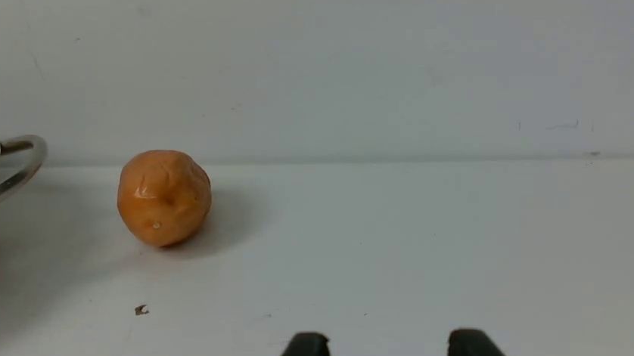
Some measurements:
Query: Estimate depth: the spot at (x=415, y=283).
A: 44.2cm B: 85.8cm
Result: A
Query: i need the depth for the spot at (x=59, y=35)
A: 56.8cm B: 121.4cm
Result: A
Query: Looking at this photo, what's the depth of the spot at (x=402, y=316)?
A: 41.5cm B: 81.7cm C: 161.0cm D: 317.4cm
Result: A
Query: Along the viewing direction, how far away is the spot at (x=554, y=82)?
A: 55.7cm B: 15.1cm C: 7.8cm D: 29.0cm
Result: A
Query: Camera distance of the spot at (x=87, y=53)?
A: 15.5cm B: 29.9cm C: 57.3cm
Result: C
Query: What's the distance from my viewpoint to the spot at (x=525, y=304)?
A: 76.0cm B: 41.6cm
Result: B
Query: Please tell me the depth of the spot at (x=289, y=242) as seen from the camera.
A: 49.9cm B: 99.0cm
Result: A
